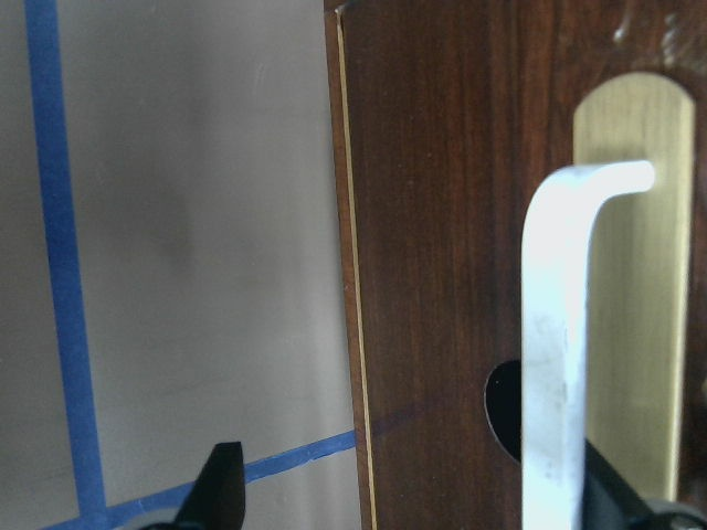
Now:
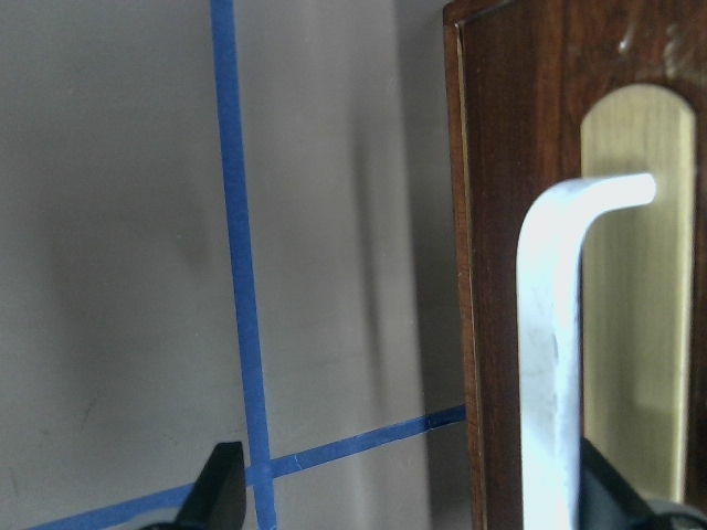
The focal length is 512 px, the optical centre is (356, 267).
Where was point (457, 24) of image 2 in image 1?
[338, 10]
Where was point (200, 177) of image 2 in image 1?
[6, 166]
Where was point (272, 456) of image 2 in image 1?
[108, 503]
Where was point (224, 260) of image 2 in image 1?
[41, 268]
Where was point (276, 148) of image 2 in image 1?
[112, 135]
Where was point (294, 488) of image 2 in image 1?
out of view
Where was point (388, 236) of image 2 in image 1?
[257, 243]
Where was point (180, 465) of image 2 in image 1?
out of view
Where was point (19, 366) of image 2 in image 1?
out of view
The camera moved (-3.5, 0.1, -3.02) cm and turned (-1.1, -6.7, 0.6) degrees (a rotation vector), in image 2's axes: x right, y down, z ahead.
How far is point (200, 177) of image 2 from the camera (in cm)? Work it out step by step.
Same point in image 1: (6, 166)
Lens distortion: small
Without the rotation = (6, 166) rotated by (1.1, 6.7, -0.6) degrees = (86, 166)
Parallax in x = 86 − 200 = -114 px
Pixels from centre = 86 − 356 = -270 px
Depth = (focal length × move right − pixels from centre × move ahead) / parallax = (512 × (-3.5) − (-270) × (-3.02)) / (-114) = (-1792 − 815.4) / (-114) = -2607.4 / (-114) = 22.9 cm
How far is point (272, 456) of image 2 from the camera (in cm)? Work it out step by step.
Same point in image 1: (108, 503)
Lens distortion: small
Without the rotation = (108, 503) rotated by (1.1, 6.7, -0.6) degrees = (182, 483)
Parallax in x = 182 − 272 = -90 px
Pixels from centre = 182 − 356 = -174 px
Depth = (focal length × move right − pixels from centre × move ahead) / parallax = (512 × (-3.5) − (-174) × (-3.02)) / (-90) = (-1792 − 525.48) / (-90) = -2317.48 / (-90) = 25.7 cm
